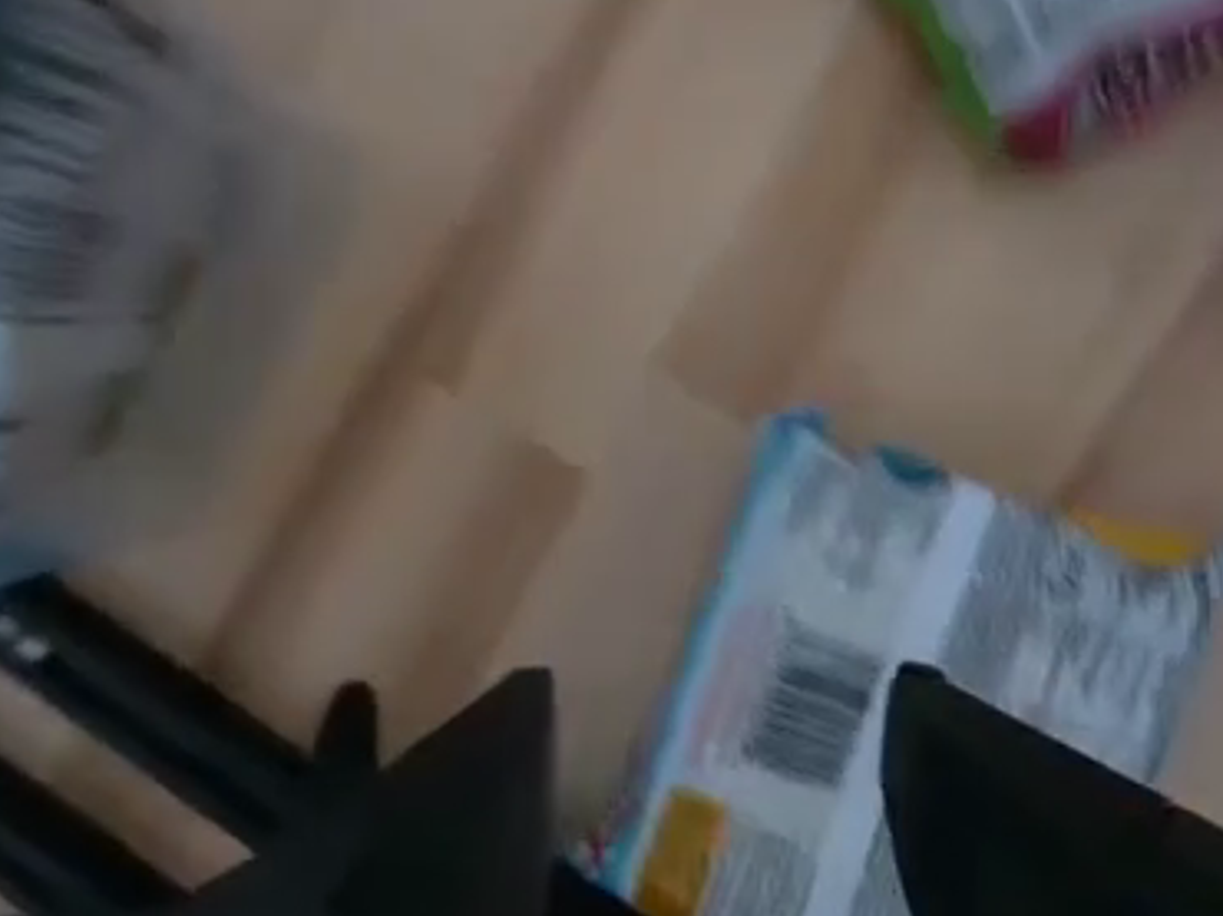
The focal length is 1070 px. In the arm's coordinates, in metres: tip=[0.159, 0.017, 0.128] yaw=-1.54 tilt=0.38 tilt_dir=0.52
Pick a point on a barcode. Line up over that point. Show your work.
Barcode: pixel (824, 676)
Going straight down, the gripper lands at: (792, 628)
Gap right in the image: about 0.007 m
Gap up in the image: about -0.010 m
Image right, in the arm's axes = (cos(yaw), sin(yaw)) = (cos(-1.54), sin(-1.54)) = (0.031, -1.000)
Image up, in the arm's axes = (-sin(yaw), cos(yaw)) = (1.000, 0.031)
Move = gap right * image right + gap up * image up = 0.007 * (0.031, -1.000) + (-0.010) * (1.000, 0.031) = (-0.010, -0.007) m
Target = tip + move = (0.159, 0.017) + (-0.010, -0.007) = (0.149, 0.010) m
Distance to move = sqrt((-0.010)^2 + (-0.007)^2) = 0.012 m
Already lined up (within 0.02 m)? 0.012 < 0.02, so yes
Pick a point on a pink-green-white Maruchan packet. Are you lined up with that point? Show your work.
Pink-green-white Maruchan packet: pixel (1075, 24)
Going straight down, the gripper lands at: (792, 628)
Gap right in the image: about 0.053 m
Gap up in the image: about 0.112 m
Image right, in the arm's axes = (cos(yaw), sin(yaw)) = (cos(-1.54), sin(-1.54)) = (0.031, -1.000)
Image up, in the arm's axes = (-sin(yaw), cos(yaw)) = (1.000, 0.031)
Move = gap right * image right + gap up * image up = 0.053 * (0.031, -1.000) + 0.112 * (1.000, 0.031) = (0.114, -0.050) m
Target = tip + move = (0.159, 0.017) + (0.114, -0.050) = (0.273, -0.033) m
Distance to move = sqrt(0.114^2 + (-0.050)^2) = 0.124 m
Lined up (within 0.02 m)? 0.124 >= 0.02, so no
